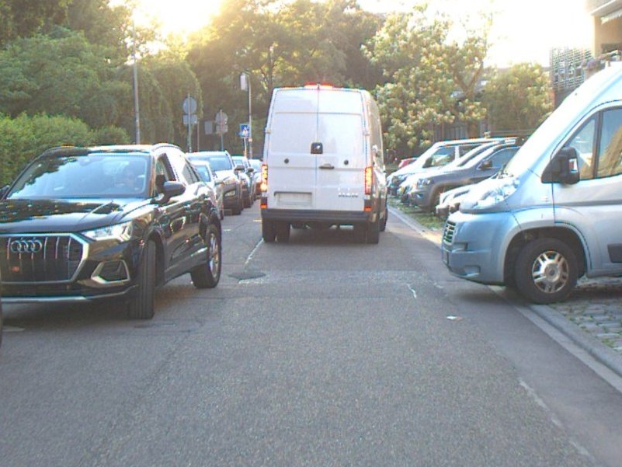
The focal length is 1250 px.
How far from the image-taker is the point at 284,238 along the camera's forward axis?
22.1 metres

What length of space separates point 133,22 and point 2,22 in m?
53.8

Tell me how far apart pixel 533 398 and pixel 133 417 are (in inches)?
96.3

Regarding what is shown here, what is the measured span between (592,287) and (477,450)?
777 cm

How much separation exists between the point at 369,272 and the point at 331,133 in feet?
17.6

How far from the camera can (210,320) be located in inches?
440

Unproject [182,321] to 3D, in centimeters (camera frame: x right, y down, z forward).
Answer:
(-115, 75, 1136)

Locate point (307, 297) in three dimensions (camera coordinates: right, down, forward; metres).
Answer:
(-0.03, 0.63, 13.01)

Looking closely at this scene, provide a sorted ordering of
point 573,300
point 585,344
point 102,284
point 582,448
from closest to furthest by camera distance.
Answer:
point 582,448
point 585,344
point 102,284
point 573,300

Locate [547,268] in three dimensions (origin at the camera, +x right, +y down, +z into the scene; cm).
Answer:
(245, 34, 1297)

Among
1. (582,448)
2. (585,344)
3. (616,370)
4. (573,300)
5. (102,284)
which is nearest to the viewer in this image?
(582,448)

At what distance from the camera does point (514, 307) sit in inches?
494

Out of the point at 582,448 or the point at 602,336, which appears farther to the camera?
the point at 602,336

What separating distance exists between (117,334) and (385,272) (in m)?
6.13

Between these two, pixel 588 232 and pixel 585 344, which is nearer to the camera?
pixel 585 344

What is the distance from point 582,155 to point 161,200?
4.24 m

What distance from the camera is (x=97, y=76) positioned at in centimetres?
4829

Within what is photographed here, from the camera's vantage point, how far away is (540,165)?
13010 mm

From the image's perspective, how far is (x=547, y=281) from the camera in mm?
13034

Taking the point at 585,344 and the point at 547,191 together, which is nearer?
the point at 585,344

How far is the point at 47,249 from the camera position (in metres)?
11.1

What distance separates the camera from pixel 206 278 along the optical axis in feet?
47.1

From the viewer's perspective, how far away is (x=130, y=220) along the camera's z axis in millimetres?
11360
